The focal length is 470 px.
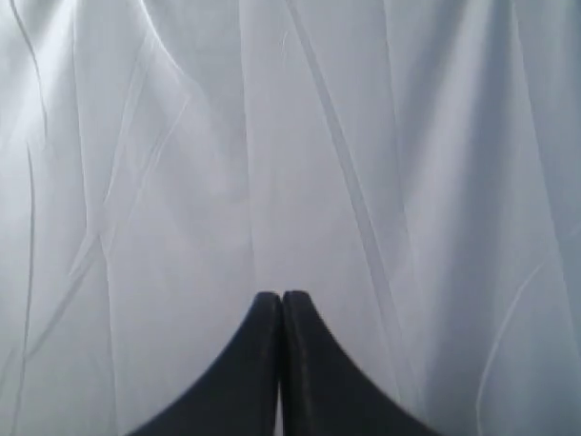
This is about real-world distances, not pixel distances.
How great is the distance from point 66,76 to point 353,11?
1.182 feet

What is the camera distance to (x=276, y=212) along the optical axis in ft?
1.806

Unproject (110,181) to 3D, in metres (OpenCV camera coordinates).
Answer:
(-0.225, -0.046, 0.583)

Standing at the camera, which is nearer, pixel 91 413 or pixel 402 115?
pixel 402 115

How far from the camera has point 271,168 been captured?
54.9cm

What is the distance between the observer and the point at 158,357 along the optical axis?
0.573m

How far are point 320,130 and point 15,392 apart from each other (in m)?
0.529

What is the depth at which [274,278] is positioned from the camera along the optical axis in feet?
1.809

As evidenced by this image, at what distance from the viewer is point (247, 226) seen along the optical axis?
555mm

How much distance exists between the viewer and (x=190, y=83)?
0.568m

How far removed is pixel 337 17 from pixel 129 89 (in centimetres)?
26.9

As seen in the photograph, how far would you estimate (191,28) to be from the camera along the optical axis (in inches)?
22.24

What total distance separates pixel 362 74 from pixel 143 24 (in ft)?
0.910

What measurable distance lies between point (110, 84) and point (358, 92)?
12.10 inches

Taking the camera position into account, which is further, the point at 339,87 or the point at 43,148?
the point at 43,148

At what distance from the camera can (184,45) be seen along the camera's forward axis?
56.7 cm

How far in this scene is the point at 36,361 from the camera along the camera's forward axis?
59.7 centimetres

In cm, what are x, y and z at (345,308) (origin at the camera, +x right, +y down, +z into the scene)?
(6.2, 10.4, 54.2)

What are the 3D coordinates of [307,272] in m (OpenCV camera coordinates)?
(0.019, 0.063, 0.547)

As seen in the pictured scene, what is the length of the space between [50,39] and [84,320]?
0.352 m
